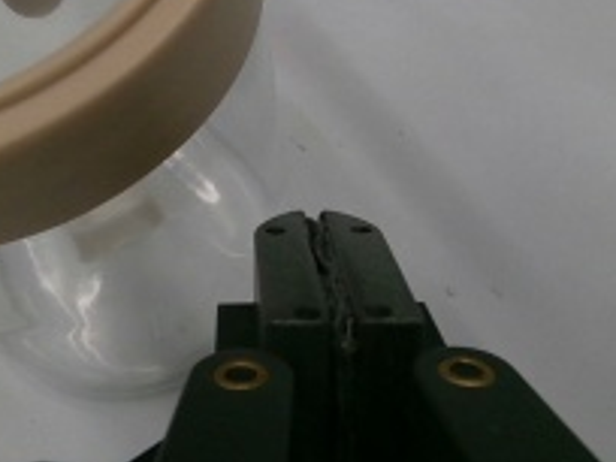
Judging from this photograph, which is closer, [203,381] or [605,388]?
[203,381]

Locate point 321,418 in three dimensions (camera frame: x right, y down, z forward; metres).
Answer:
(0.001, 0.022, 0.078)

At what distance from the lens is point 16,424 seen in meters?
0.15

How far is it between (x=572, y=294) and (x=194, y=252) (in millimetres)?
89

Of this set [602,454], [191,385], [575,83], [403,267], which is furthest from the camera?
[575,83]

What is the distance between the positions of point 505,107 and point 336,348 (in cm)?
12.0

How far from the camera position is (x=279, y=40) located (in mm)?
192

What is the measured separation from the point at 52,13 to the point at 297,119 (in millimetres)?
92

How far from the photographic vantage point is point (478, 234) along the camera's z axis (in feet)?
0.53

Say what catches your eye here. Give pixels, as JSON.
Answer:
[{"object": "glass wall", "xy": [116, 297]}]

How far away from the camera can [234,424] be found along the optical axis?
63 millimetres

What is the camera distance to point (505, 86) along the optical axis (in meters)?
0.18

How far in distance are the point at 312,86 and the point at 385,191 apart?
1.55 inches

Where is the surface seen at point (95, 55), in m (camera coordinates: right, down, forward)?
(-0.025, -0.021, 0.075)

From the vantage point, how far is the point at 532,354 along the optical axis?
0.15 metres

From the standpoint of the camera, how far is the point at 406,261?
6.27 inches

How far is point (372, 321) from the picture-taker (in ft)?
0.25

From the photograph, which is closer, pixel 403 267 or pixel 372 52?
pixel 403 267
